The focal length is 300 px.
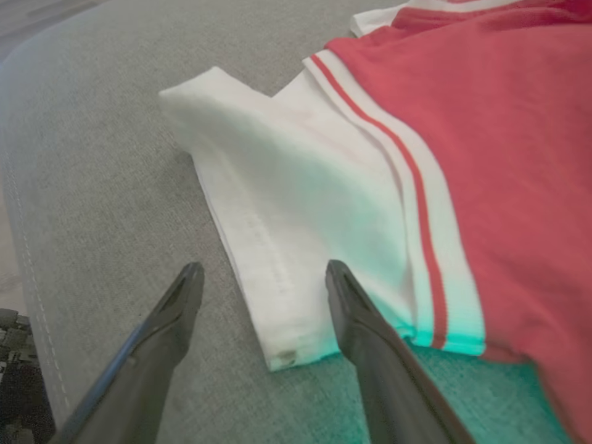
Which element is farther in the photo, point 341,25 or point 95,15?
point 95,15

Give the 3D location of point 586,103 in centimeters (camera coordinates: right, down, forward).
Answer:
(11.6, -4.7, 13.2)

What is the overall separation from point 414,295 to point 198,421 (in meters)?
0.080

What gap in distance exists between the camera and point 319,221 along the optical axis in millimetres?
118

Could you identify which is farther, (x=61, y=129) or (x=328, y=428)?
(x=61, y=129)

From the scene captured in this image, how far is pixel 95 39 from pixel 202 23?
104 mm

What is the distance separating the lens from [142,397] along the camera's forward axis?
58mm

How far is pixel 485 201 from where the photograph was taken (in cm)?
11.3

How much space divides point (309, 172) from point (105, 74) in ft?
0.653

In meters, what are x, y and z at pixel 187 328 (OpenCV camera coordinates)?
(-0.031, 0.031, 0.082)

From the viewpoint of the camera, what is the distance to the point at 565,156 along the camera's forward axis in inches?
4.89

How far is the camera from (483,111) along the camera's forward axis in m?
0.136

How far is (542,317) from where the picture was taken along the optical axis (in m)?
0.091

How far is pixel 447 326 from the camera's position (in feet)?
0.300

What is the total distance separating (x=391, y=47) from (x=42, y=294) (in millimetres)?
214

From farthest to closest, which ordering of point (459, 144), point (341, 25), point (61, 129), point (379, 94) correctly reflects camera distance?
1. point (341, 25)
2. point (61, 129)
3. point (379, 94)
4. point (459, 144)

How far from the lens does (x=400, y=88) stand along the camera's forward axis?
0.151 meters

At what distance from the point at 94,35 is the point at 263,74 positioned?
197 mm

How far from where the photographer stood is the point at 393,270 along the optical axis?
0.337 feet

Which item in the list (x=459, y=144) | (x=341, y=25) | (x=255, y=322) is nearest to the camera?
(x=255, y=322)

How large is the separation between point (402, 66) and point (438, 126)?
0.047 meters

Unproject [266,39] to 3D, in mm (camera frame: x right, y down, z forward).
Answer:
(-21, -127, 219)

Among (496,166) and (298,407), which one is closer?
(298,407)
